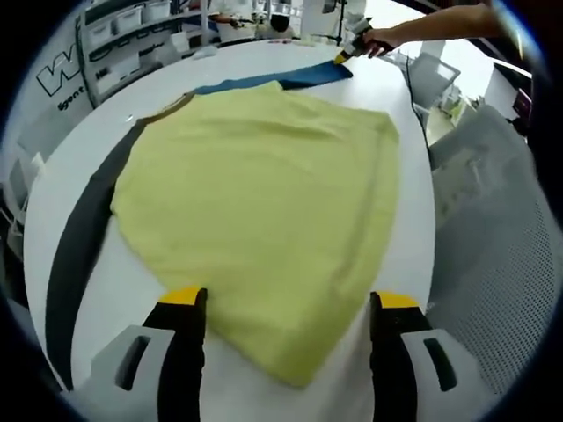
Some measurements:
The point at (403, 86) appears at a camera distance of 521 mm.
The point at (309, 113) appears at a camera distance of 250 mm.
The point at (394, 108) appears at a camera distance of 330 mm.
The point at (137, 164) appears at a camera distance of 174 mm.
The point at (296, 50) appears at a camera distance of 710 mm.
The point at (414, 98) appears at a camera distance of 715 mm.
